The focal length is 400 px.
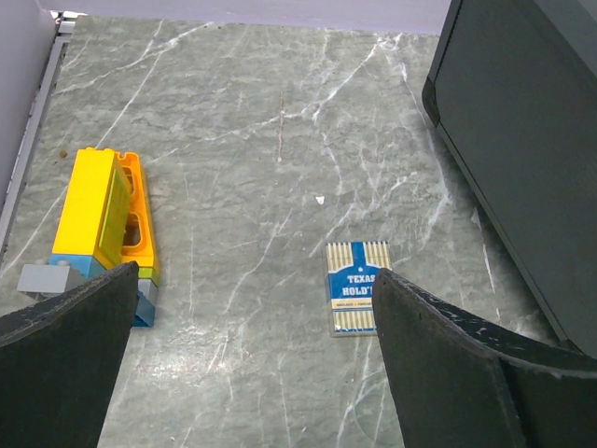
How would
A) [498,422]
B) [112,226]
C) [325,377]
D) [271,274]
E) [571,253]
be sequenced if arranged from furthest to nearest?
[271,274] → [325,377] → [112,226] → [571,253] → [498,422]

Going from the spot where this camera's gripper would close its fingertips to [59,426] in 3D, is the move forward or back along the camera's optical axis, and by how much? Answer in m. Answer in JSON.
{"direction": "back", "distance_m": 0.058}

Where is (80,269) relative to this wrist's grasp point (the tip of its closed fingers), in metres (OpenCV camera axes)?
(-0.150, 0.016, 0.146)

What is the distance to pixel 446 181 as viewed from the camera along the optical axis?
482mm

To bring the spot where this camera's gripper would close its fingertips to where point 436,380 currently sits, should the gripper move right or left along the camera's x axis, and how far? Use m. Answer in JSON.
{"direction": "right", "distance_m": 0.048}

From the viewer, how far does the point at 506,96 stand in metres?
0.323

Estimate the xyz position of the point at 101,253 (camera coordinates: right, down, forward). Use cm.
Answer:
(-16.2, 2.4, 31.8)

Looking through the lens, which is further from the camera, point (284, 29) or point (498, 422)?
point (284, 29)

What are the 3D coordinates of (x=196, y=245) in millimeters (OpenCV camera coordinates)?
(-107, 23, 413)

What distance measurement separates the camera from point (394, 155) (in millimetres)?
488

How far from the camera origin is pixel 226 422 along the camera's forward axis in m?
0.351

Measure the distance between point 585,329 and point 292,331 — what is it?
24.0 centimetres

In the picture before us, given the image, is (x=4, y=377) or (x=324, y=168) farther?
(x=324, y=168)

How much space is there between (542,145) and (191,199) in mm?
323

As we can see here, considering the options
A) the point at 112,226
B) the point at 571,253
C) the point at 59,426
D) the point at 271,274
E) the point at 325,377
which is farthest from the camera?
the point at 271,274

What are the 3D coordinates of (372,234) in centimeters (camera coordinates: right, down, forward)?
(7.9, 1.2, 44.3)

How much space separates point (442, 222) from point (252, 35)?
34.7 centimetres

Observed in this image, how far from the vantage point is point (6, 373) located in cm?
7.1

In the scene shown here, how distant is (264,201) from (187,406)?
21.8 cm

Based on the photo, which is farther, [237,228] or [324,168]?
[324,168]

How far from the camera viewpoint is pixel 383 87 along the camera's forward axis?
53.0 centimetres

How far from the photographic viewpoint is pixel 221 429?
348 millimetres

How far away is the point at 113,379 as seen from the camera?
0.404ft

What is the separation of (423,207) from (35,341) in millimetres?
433

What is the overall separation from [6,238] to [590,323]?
541 mm

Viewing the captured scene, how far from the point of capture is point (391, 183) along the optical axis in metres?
0.472

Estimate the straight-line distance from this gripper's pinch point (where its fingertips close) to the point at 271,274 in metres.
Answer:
0.265
